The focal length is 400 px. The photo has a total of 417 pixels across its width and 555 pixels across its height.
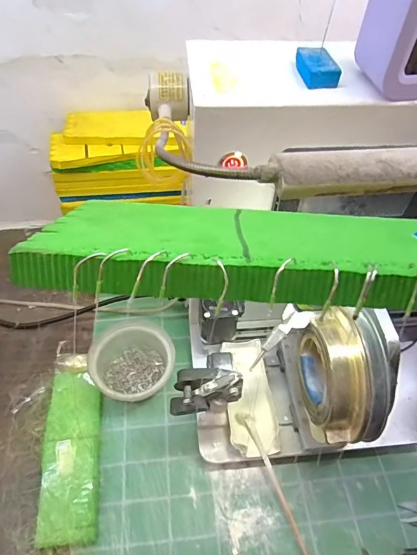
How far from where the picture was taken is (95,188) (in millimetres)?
526

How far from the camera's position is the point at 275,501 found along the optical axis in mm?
425

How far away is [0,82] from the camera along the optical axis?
497mm

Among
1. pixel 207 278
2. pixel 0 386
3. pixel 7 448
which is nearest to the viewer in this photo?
pixel 207 278

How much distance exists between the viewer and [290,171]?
20.1 cm

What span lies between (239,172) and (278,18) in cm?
38.7

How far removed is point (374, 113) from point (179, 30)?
1.028 feet

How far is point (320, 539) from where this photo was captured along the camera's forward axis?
40.5 cm

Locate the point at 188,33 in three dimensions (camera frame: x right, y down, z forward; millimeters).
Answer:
(-24, -294, 482)

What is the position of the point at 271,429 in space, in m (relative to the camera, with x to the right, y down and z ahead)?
(0.069, 0.169, 0.445)

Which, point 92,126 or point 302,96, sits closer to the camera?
point 302,96

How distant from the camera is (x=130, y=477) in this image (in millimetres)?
434

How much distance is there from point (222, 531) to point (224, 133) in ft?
1.248

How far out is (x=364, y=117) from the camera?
27.4cm

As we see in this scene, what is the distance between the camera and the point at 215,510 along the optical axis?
1.366ft

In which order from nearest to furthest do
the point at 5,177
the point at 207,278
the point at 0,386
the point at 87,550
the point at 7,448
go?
the point at 207,278 < the point at 87,550 < the point at 7,448 < the point at 0,386 < the point at 5,177

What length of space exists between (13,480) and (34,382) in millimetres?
111

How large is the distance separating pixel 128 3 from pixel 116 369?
0.426 meters

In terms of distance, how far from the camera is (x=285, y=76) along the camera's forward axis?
29.4 centimetres

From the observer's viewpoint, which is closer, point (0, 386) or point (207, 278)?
point (207, 278)

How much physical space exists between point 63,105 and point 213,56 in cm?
29.8

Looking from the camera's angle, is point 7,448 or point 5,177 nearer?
point 7,448

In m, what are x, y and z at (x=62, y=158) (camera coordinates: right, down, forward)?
(-0.179, -0.146, 0.492)
